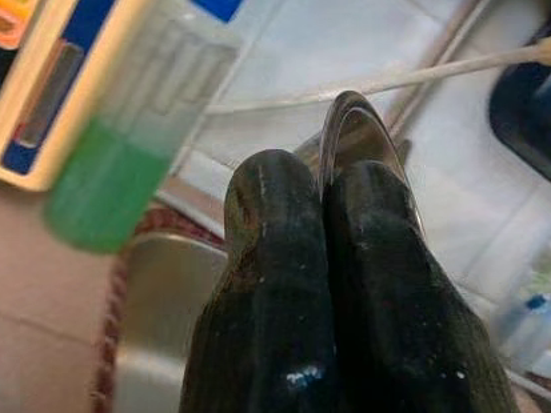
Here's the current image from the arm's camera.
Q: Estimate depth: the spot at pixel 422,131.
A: Approximately 22.9 inches.
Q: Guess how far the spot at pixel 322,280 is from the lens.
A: That's 2.7 inches.
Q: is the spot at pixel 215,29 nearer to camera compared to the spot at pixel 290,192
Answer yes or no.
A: No
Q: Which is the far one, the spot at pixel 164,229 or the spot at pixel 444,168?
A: I think the spot at pixel 444,168.
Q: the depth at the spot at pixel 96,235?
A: It's roughly 13.9 inches from the lens.
